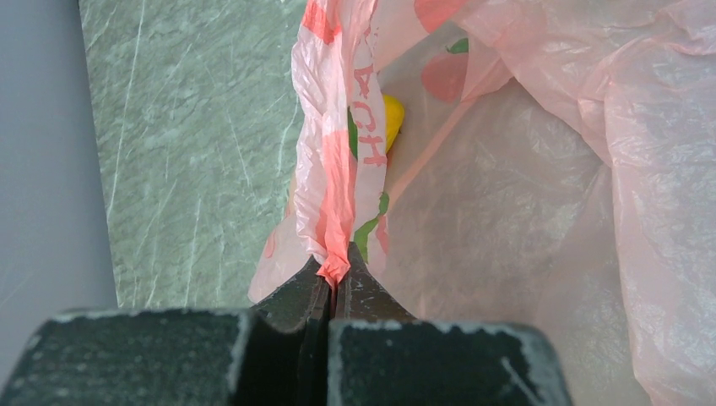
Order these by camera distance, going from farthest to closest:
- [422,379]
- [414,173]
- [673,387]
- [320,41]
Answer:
[414,173] → [673,387] → [320,41] → [422,379]

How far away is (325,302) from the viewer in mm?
86

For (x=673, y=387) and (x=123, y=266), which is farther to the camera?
(x=123, y=266)

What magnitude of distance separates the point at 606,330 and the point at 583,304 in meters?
0.021

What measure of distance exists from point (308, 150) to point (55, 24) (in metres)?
0.585

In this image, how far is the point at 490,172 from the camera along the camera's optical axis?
0.949 feet

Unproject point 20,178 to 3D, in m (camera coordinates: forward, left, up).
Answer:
(0.384, 0.358, 0.029)

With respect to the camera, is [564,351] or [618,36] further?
[564,351]

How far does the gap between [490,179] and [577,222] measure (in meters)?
0.068

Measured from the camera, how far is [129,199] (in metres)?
0.409

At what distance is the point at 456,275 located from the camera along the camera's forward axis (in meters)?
0.288

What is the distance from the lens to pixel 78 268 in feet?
1.328

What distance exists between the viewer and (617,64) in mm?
208

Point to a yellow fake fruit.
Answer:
(392,119)

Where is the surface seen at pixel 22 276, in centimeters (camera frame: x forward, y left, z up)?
(35.5, 32.9, -7.0)

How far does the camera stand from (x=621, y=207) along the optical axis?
19.6cm

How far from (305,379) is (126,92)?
491 mm

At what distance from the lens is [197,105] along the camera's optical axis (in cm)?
39.5
